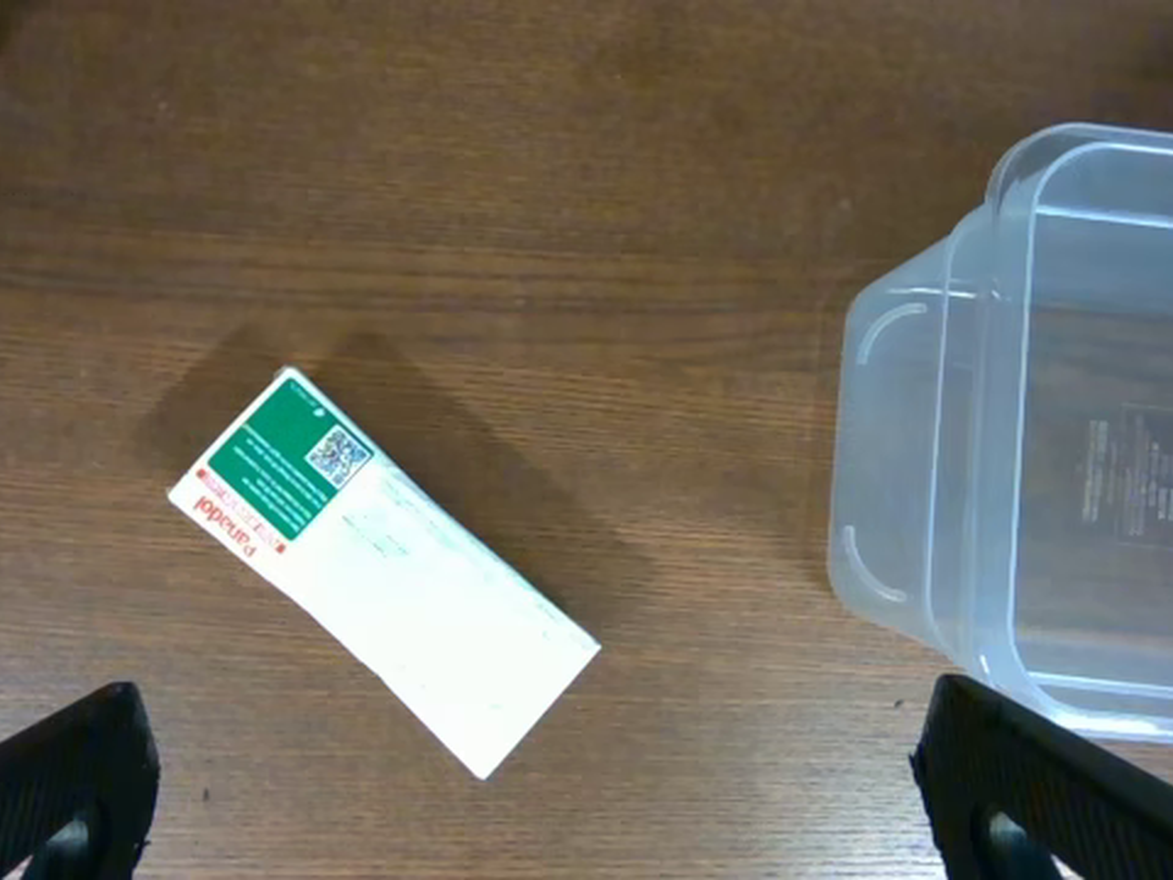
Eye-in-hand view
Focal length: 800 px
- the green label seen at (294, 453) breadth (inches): 1.3
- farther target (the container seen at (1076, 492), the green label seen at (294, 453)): container
